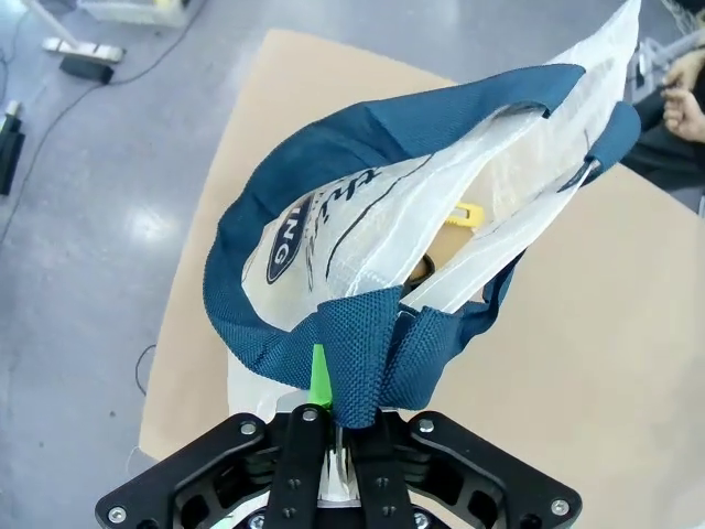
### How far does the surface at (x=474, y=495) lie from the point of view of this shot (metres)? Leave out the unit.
0.088

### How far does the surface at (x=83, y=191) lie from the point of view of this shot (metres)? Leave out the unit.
1.315

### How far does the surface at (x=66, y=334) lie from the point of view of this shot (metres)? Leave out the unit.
1.316

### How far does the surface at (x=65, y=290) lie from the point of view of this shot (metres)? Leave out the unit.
1.315

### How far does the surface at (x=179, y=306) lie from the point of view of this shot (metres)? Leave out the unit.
0.466

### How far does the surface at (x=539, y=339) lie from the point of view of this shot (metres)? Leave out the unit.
0.466

